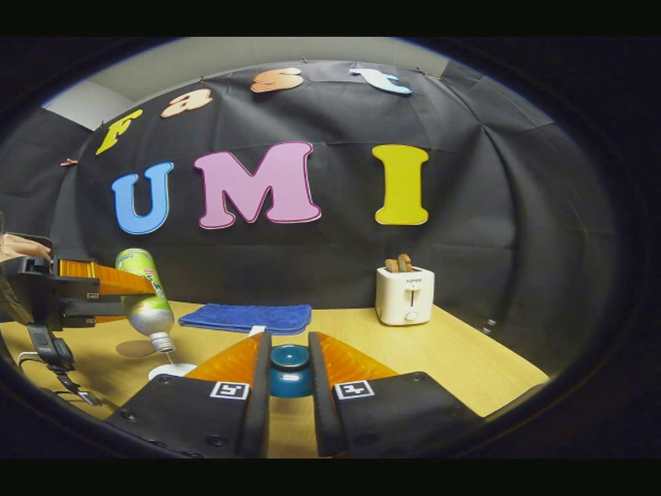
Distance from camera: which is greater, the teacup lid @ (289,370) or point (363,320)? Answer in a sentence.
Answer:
The farther one is point (363,320).
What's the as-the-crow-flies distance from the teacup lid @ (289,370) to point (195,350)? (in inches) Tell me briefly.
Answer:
Straight line: 12.8 inches.
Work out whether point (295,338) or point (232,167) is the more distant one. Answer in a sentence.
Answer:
That would be point (232,167).
